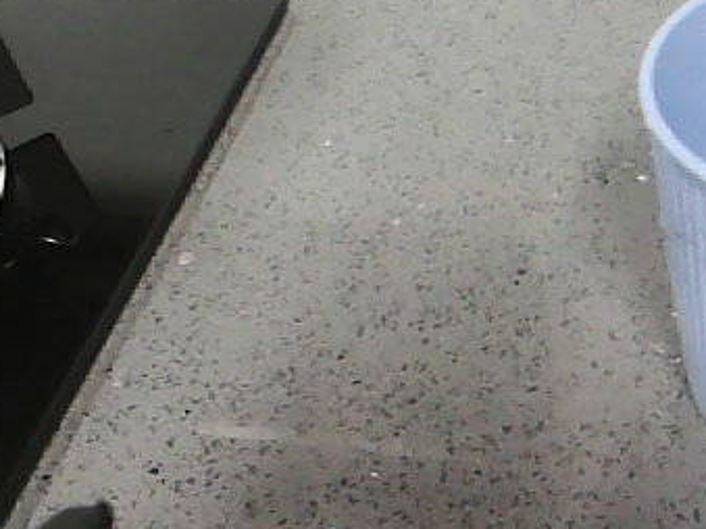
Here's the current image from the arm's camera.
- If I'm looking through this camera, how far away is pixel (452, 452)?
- It's 0.283 meters away.
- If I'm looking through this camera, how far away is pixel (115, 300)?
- It's 0.347 meters away.
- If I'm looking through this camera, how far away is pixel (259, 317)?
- It's 0.335 meters away.
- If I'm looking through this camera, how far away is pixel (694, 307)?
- It's 0.230 meters away.
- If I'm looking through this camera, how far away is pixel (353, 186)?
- It's 0.369 meters away.
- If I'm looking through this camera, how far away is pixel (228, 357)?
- It's 0.326 meters away.
